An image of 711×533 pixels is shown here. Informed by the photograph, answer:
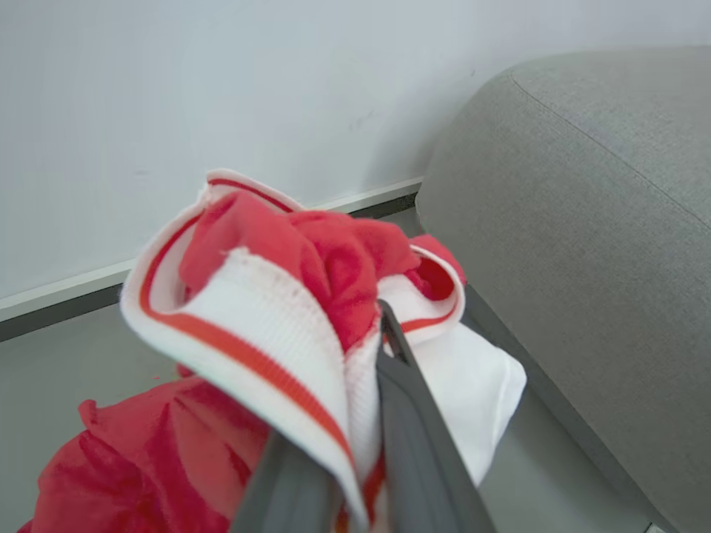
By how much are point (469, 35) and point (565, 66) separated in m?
0.160

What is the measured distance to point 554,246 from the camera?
0.376 m

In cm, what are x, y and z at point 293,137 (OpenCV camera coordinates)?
(-8.0, -16.8, 47.4)

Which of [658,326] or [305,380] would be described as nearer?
[305,380]

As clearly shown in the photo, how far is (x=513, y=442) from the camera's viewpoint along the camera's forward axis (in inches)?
18.89

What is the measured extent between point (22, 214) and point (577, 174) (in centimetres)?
55.8

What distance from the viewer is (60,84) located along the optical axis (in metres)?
0.300

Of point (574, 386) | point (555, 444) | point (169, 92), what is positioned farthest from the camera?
point (555, 444)

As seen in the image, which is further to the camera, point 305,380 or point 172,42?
point 172,42

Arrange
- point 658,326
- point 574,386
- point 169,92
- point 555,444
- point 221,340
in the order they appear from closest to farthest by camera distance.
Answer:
point 221,340 → point 658,326 → point 169,92 → point 574,386 → point 555,444

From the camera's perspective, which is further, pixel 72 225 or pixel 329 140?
pixel 329 140

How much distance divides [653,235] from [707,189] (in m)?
0.058

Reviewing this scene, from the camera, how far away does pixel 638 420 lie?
13.74 inches

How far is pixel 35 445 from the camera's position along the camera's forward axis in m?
0.381

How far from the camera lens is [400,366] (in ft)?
0.259

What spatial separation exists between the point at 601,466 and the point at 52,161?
2.265 ft

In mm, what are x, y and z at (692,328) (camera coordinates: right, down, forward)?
(282, 52, 295)

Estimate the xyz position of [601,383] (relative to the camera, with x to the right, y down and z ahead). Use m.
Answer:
(0.257, 0.123, 0.372)

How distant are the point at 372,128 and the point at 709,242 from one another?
1.330ft

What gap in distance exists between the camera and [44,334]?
0.460 meters

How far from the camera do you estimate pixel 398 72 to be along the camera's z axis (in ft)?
1.602

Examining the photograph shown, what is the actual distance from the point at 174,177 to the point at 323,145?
200 millimetres

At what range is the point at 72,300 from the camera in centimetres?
46.2
